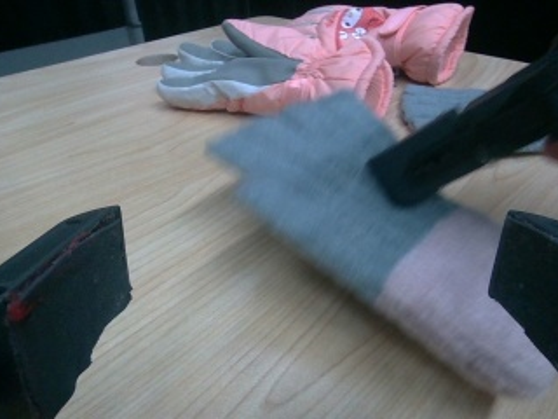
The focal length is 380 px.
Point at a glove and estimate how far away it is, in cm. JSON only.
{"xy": [323, 191], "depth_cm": 17.1}
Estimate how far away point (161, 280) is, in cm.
17.4
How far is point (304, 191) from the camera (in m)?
0.169
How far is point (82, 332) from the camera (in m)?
0.075
